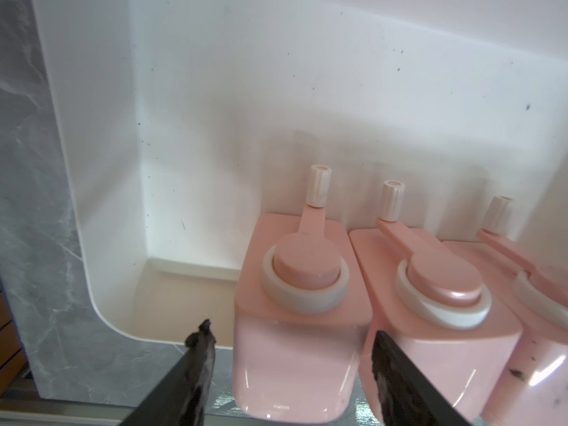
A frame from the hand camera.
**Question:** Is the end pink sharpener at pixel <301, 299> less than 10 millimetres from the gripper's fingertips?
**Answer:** No

